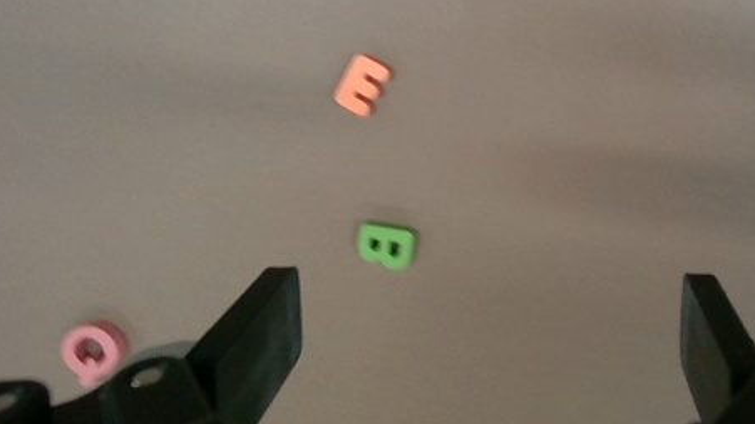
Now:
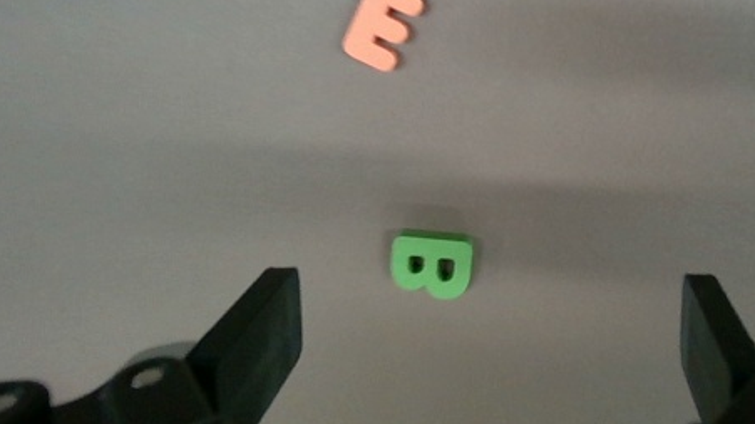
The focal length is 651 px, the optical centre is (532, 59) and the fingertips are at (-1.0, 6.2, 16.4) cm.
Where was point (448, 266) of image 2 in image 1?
[397, 248]
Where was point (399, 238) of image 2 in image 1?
[364, 225]
